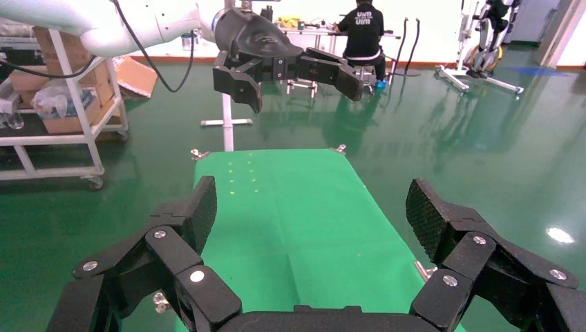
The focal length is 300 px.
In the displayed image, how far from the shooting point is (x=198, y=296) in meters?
0.076

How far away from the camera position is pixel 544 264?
0.299 ft

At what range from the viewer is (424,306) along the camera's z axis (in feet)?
0.246

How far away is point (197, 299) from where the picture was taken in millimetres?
76

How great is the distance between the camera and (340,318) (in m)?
0.069

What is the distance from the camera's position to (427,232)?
12.8 cm
